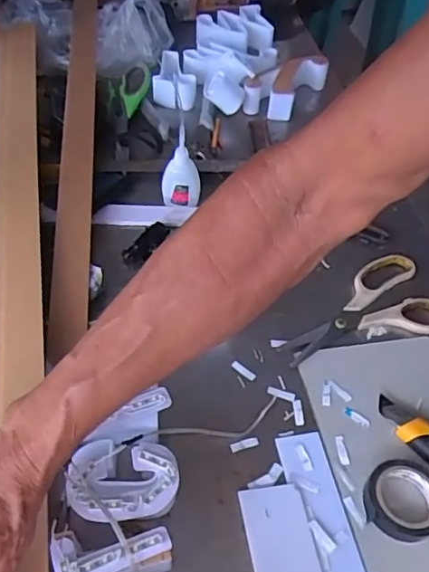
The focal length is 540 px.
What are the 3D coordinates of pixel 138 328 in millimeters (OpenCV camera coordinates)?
(-47, 26, 327)

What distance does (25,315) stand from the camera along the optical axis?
0.52 metres

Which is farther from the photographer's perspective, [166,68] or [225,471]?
[166,68]

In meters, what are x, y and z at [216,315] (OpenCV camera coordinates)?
(0.001, 0.018, 0.336)

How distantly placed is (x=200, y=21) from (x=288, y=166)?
672mm

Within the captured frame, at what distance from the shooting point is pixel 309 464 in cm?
47.9

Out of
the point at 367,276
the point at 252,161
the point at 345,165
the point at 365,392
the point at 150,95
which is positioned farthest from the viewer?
the point at 150,95

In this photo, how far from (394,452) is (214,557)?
0.577 ft

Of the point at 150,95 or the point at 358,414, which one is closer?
the point at 358,414

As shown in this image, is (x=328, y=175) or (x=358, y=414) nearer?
(x=328, y=175)

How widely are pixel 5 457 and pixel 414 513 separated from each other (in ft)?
1.06

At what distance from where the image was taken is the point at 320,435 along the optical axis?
0.49 meters

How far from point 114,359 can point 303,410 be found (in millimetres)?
240

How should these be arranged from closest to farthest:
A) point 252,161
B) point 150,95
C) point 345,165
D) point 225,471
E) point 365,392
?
1. point 345,165
2. point 252,161
3. point 225,471
4. point 365,392
5. point 150,95

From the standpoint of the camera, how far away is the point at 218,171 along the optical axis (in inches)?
27.48

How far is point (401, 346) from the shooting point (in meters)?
0.56

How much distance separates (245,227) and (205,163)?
388mm

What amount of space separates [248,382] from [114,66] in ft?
1.77

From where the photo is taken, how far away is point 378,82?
275 millimetres

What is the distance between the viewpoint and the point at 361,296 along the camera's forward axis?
586 millimetres

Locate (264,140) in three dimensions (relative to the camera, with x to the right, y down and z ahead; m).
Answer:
(0.067, -0.201, 0.757)

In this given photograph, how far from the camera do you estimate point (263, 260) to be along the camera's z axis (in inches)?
13.03

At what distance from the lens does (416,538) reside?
0.43m
